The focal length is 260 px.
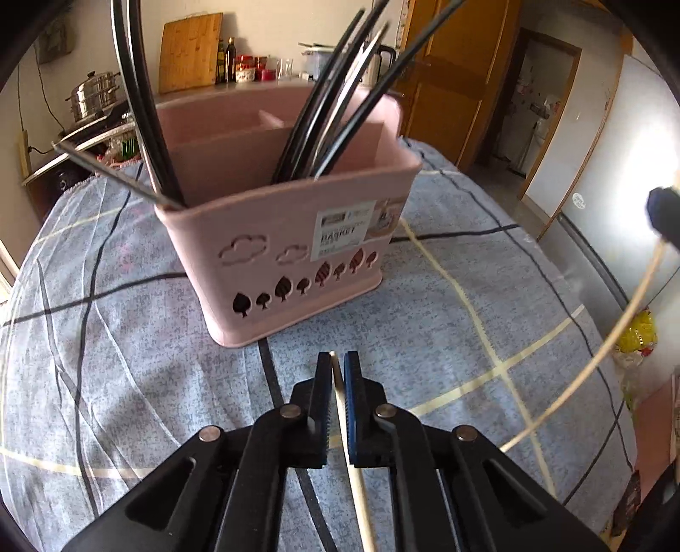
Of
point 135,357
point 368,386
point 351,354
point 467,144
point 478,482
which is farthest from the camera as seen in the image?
point 467,144

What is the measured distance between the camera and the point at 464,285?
0.226m

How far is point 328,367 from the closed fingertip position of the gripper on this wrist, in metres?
0.023

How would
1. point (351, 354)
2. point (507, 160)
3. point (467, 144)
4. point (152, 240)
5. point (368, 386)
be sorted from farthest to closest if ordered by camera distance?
point (507, 160), point (467, 144), point (152, 240), point (351, 354), point (368, 386)

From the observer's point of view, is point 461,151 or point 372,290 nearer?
point 372,290

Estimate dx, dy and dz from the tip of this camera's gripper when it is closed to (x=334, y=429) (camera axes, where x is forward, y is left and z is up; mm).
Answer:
(9, 0, -46)

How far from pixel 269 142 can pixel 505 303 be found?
243 mm

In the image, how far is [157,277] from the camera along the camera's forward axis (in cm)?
18.7

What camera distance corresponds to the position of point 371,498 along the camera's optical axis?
116 millimetres

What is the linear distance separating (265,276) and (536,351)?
0.243 m

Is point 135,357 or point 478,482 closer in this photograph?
point 478,482

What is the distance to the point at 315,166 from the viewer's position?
109 mm

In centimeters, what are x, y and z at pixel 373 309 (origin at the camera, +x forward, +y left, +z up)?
(19.8, -2.9, -1.3)

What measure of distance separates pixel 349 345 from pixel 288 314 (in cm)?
4.7

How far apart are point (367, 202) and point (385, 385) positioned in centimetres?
11.5

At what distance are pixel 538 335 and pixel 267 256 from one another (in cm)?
25.3

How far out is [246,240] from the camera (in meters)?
0.113

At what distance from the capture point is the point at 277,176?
0.132 m

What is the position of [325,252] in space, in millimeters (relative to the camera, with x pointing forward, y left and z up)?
(151, 6, 23)

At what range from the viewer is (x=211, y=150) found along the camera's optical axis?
10.7 cm

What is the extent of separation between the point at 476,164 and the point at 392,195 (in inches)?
126.78

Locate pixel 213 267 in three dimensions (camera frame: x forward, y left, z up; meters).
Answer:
(0.114, 0.057, 0.012)

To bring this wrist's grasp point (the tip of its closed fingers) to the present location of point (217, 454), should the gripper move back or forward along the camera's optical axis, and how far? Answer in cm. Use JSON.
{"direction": "back", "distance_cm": 7.3}

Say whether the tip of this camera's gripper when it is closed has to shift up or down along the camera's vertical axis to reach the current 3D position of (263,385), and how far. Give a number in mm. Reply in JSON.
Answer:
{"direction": "down", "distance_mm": 24}

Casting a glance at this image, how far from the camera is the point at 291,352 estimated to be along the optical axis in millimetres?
168

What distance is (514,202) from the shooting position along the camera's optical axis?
208.9cm

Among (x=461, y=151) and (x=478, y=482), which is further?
(x=461, y=151)
